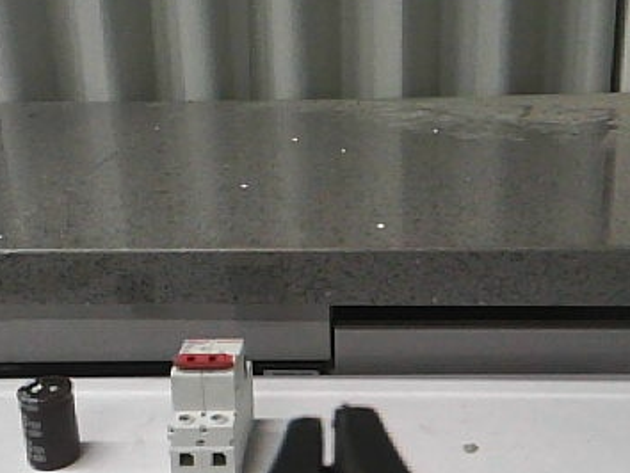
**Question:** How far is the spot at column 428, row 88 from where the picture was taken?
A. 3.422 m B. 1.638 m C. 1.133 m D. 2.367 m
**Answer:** C. 1.133 m

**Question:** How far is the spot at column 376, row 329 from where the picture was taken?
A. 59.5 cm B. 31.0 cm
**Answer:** A. 59.5 cm

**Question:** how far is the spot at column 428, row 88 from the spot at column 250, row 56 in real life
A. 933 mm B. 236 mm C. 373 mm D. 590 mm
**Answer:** B. 236 mm

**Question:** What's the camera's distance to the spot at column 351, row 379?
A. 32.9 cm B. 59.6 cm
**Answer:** B. 59.6 cm

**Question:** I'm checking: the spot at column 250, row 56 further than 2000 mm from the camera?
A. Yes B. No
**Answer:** B. No

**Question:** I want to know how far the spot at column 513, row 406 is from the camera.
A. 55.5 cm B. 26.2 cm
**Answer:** A. 55.5 cm

